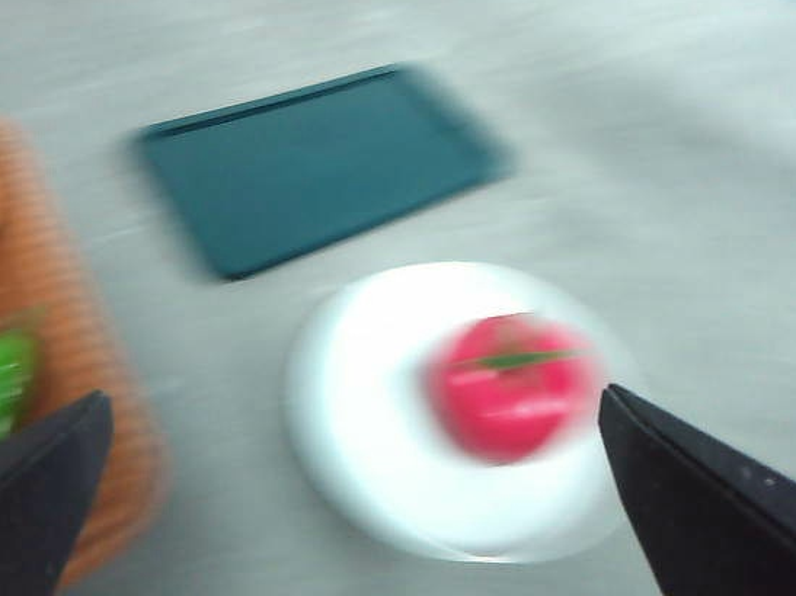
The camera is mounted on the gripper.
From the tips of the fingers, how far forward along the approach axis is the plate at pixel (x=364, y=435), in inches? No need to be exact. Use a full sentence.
Measured along the approach axis, the fingertips are short of the plate by 8 inches.
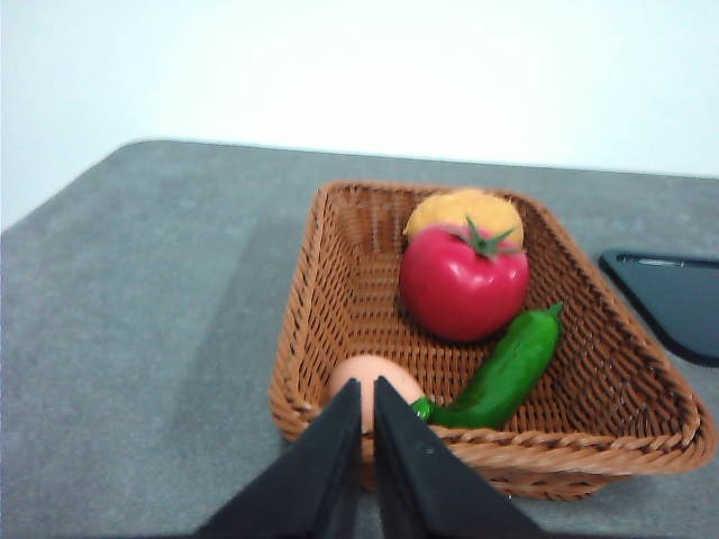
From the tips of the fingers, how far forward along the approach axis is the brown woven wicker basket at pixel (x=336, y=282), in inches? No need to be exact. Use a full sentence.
Measured along the approach axis, the fingertips are short of the brown woven wicker basket at pixel (x=336, y=282) by 9 inches.
